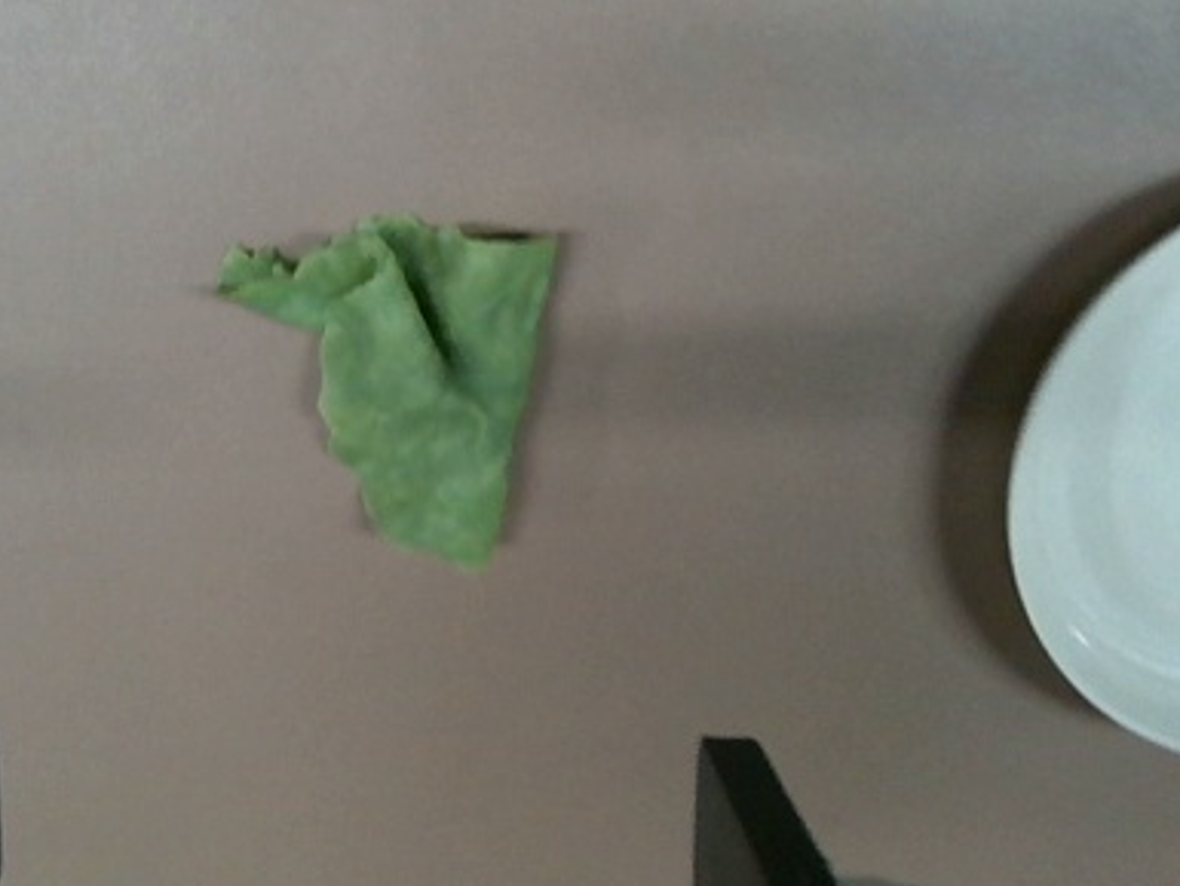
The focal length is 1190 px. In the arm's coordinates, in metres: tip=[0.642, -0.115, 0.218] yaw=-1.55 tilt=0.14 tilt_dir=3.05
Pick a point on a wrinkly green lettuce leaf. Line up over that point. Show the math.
Wrinkly green lettuce leaf: pixel (424, 314)
Spot straight below the gripper: (399, 396)
Gap right in the picture: about 0.008 m
Gap up in the picture: about 0.025 m
Picture right, in the arm's axes = (cos(yaw), sin(yaw)) = (cos(-1.55), sin(-1.55)) = (0.021, -1.000)
Picture up, in the arm's axes = (-sin(yaw), cos(yaw)) = (1.000, 0.021)
Move = gap right * picture right + gap up * picture up = 0.008 * (0.021, -1.000) + 0.025 * (1.000, 0.021) = (0.025, -0.007) m
New position = tip + move = (0.642, -0.115) + (0.025, -0.007) = (0.667, -0.122) m
Length of the move = sqrt(0.025^2 + (-0.007)^2) = 0.026 m
Lined up before the move (within 0.02 m)? 0.026 >= 0.02, so no
